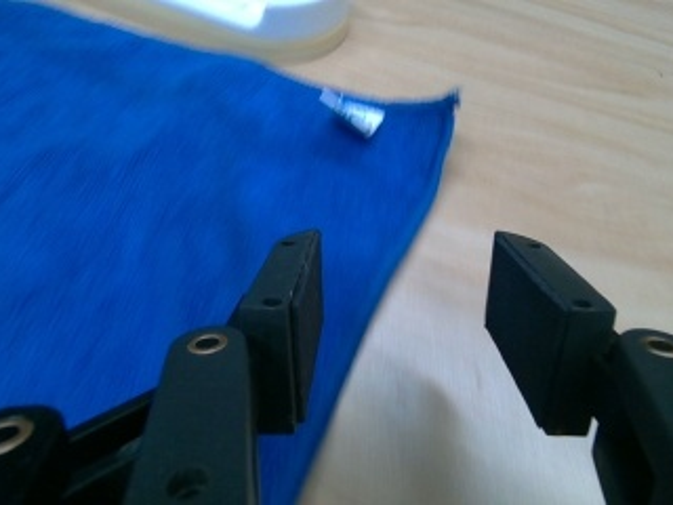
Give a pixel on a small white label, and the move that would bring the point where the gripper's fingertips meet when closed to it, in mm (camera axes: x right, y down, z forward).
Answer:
(352,112), offset (-11, -61, 66)

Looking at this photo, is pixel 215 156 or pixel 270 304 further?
pixel 215 156

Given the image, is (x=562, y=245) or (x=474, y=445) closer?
(x=474, y=445)

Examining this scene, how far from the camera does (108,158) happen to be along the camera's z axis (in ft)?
0.573

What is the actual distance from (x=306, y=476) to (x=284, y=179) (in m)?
0.100

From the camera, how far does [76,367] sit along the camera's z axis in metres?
0.130

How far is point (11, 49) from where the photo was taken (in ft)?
0.704

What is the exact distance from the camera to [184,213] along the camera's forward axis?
0.161 meters

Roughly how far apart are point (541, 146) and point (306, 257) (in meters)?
0.137

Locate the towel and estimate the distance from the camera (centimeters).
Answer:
(83,190), 16.6 centimeters

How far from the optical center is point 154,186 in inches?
6.60

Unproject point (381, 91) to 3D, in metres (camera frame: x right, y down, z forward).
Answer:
(0.021, -0.072, 0.204)

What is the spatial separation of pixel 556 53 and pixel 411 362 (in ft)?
0.612

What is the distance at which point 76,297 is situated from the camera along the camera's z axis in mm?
142

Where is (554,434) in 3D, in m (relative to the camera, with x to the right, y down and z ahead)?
(0.039, 0.032, 0.078)

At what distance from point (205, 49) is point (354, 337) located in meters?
0.157

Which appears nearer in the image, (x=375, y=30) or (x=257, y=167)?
(x=257, y=167)

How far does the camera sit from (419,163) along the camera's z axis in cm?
17.4

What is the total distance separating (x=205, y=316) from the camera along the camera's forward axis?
139 mm
